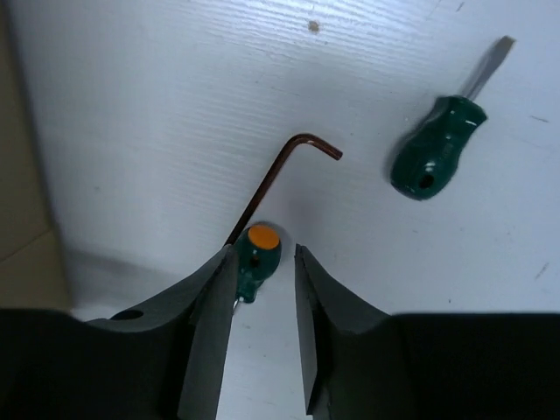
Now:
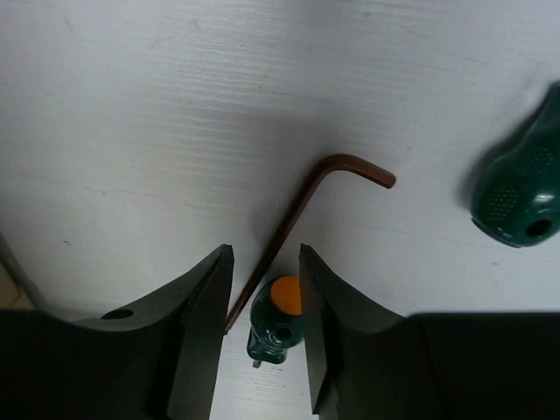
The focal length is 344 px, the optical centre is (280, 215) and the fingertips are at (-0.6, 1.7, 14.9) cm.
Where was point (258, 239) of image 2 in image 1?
[244, 195]
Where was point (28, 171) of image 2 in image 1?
[80, 126]
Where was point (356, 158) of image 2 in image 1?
[317, 138]
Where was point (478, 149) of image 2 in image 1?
[396, 135]
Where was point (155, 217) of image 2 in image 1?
[169, 172]
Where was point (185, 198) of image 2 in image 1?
[194, 158]
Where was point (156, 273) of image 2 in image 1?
[162, 220]
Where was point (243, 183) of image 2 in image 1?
[236, 149]
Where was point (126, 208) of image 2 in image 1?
[149, 163]
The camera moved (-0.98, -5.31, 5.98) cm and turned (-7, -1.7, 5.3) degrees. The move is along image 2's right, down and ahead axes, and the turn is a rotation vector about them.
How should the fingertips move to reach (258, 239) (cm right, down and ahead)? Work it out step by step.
Same point in image 1: (244, 195)
Lens distortion: small
Corrected for the turn = (244, 195) rotated by (7, 1.7, -5.3) degrees = (250, 155)
Parallax in y = 155 - 239 = -84 px
Pixels from centre = 155 - 215 = -60 px
Depth = (focal length · move down - pixels from centre · move ahead) / parallax = (344 · (-5.31) - (-60) · 5.98) / (-84) = (-1826.64 - (-358.8)) / (-84) = -1467.84 / (-84) = 17.5 cm
Right of the camera = (x - centre x) · depth / focal length = (258 - 280) · 17.5 / 344 = -1.1 cm
Down from the camera = (y - centre y) · depth / focal length = (239 - 215) · 17.5 / 344 = 1.2 cm
From the fingertips = (right, down, depth) - fingertips = (-1.1, 1.2, 17.5) - (-0.6, 1.7, 14.9) = (-0.5, -0.5, 2.6) cm
If I closed now, would that point be between the fingertips? no
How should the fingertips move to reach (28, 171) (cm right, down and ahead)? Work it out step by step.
Same point in image 1: (80, 126)
Lens distortion: small
Corrected for the turn = (80, 126) rotated by (7, 1.7, -5.3) degrees = (77, 101)
Parallax in y = 101 - 171 = -70 px
Pixels from centre = 101 - 215 = -114 px
Depth = (focal length · move down - pixels from centre · move ahead) / parallax = (344 · (-5.31) - (-114) · 5.98) / (-70) = (-1826.64 - (-681.72)) / (-70) = -1144.92 / (-70) = 16.4 cm
Right of the camera ≈ -12.2 cm
Down from the camera ≈ -2.1 cm
From the fingertips = (right, down, depth) - fingertips = (-12.2, -2.1, 16.4) - (-0.6, 1.7, 14.9) = (-11.6, -3.8, 1.5) cm
If I closed now, would that point be between the fingertips? no
